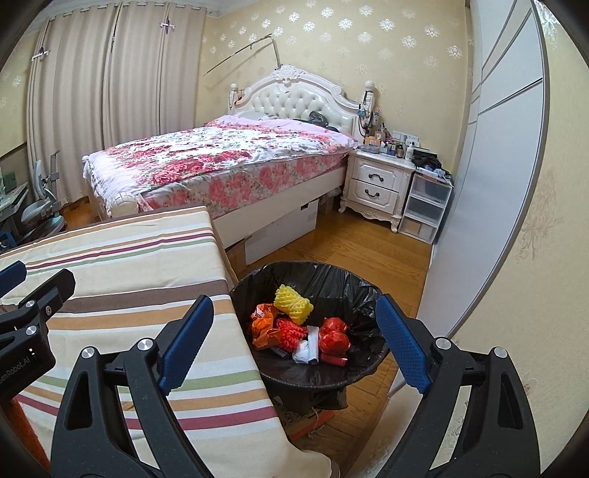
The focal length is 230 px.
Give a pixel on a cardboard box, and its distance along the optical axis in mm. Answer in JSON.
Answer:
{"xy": [309, 419], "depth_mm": 397}

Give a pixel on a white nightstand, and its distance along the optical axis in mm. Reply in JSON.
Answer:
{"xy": [379, 188], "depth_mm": 1642}

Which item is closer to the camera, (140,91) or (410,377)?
(410,377)

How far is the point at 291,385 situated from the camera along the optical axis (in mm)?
232

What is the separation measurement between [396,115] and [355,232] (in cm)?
116.1

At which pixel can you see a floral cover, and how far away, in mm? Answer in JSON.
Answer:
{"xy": [228, 162], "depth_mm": 871}

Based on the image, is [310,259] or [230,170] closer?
[230,170]

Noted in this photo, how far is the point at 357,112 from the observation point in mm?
1805

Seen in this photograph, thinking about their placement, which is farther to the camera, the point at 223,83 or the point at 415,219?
the point at 223,83

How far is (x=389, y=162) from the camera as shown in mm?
1523

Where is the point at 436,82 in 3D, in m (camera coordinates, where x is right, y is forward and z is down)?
(1.222, 1.334, -1.341)

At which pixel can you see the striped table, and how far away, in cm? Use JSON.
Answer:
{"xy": [122, 265], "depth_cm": 28.7}

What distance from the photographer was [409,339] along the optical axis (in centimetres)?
7.2

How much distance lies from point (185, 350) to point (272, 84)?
2747 mm

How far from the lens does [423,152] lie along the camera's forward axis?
1555 mm

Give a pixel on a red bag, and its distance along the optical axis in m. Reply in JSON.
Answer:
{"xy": [333, 333], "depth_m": 0.360}

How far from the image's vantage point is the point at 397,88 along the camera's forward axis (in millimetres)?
1568

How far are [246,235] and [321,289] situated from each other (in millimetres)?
732

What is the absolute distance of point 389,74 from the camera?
60.59 inches

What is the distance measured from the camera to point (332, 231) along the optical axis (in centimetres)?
167.3

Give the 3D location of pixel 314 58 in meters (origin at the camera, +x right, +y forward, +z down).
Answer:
(0.201, 1.826, -1.867)

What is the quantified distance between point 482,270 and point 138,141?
7.445ft

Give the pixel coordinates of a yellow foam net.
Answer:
(293, 303)
